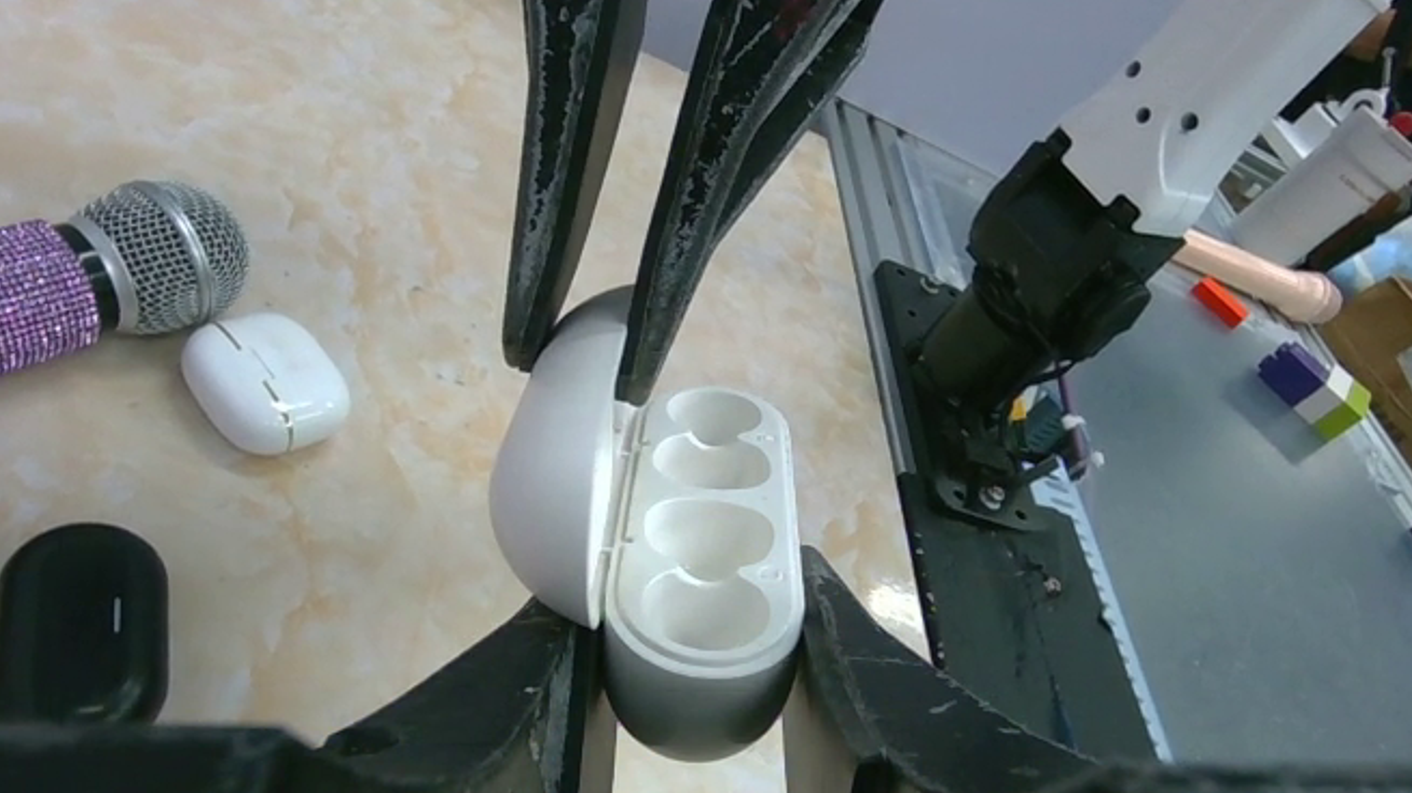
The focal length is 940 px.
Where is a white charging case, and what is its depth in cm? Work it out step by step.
Pixel: (639, 492)
Edge pixels: (545, 350), (788, 690)
Size in pixels = sqrt((788 - 545)^2 + (690 - 350)^2) = 418 px
True size ≈ 5.4 cm
Depth = focal length * true size / size in pixels = 940 * 5.4 / 418 = 12.1 cm
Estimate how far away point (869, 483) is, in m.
0.46
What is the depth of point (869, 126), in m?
0.74
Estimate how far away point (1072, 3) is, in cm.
68.7
